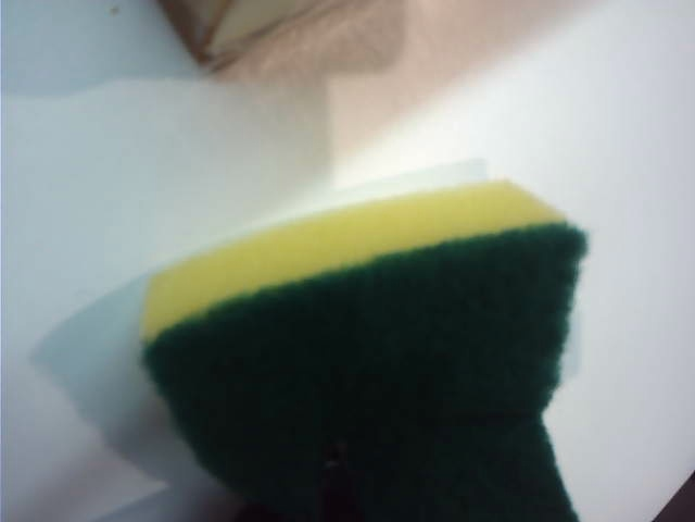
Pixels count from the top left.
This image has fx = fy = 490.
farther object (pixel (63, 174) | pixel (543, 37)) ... pixel (543, 37)
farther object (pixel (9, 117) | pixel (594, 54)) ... pixel (594, 54)
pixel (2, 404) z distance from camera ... 7.9 cm
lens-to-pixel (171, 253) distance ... 8.5 cm
